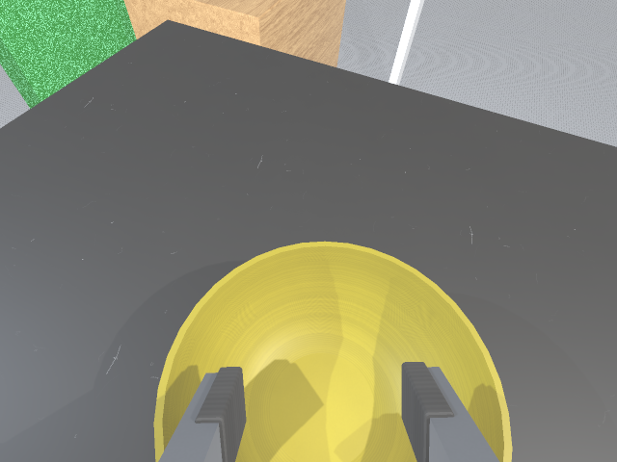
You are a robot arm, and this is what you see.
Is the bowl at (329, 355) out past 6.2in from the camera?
yes
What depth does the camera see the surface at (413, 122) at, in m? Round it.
around 0.34m
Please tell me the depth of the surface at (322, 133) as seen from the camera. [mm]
around 318mm
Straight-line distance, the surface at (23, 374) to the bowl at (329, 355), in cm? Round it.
around 16cm
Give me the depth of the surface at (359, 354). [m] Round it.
around 0.20m
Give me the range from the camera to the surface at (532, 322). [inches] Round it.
around 9in
